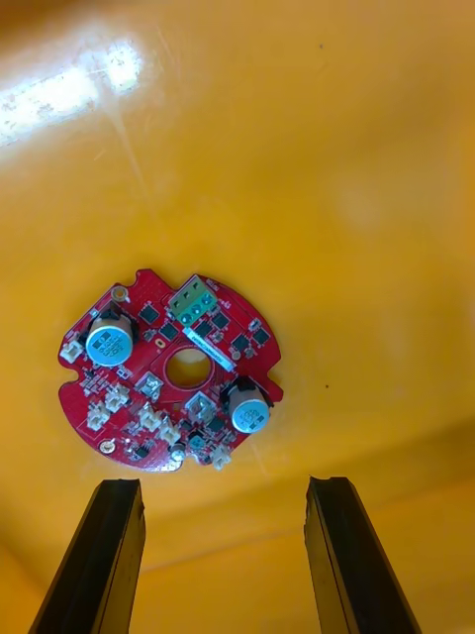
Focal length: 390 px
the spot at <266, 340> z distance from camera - 0.17m
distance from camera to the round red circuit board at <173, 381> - 0.17m
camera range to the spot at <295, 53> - 0.12m
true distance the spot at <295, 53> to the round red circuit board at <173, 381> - 0.13m
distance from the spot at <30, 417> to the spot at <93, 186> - 0.11m
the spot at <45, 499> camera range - 0.20m
